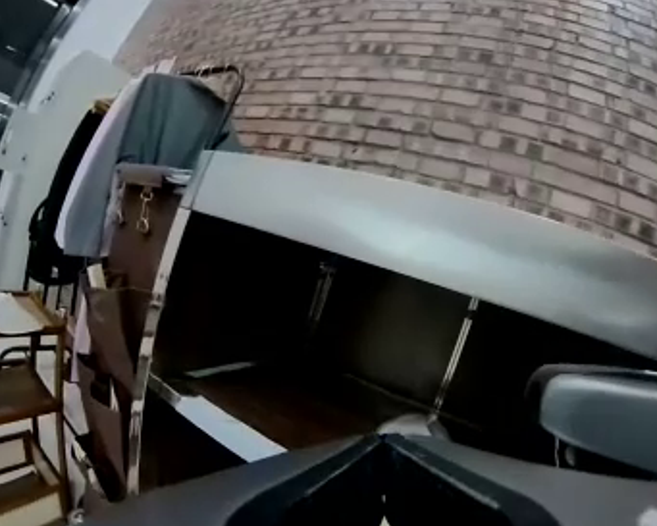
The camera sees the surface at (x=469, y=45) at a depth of 0.777 m.
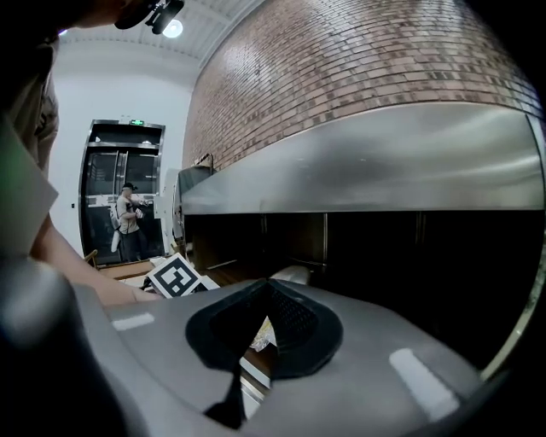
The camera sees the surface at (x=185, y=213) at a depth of 0.406 m.
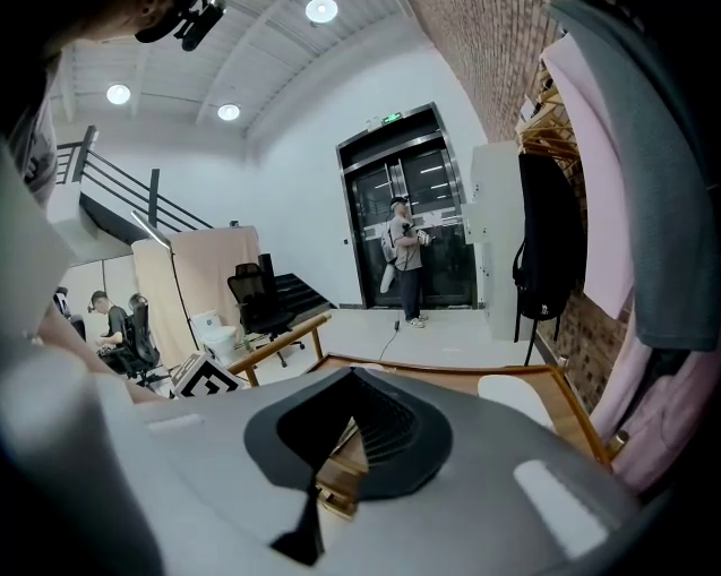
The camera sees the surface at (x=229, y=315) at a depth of 2.109 m.
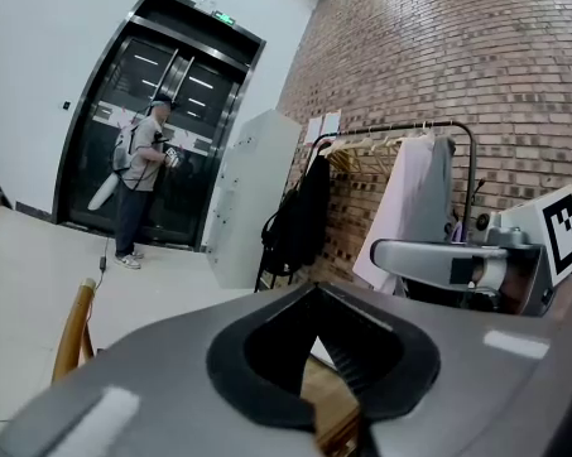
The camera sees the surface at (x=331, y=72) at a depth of 1.551 m.
